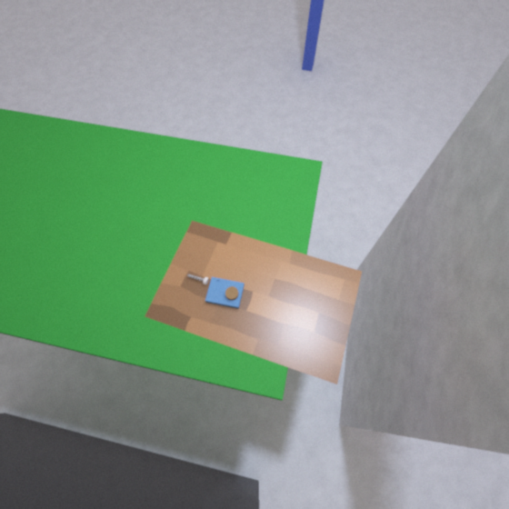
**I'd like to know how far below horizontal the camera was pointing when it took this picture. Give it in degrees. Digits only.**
64

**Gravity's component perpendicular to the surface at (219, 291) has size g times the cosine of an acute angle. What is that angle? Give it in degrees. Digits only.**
0

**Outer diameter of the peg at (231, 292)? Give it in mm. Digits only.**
34

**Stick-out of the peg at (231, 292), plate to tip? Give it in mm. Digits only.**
14

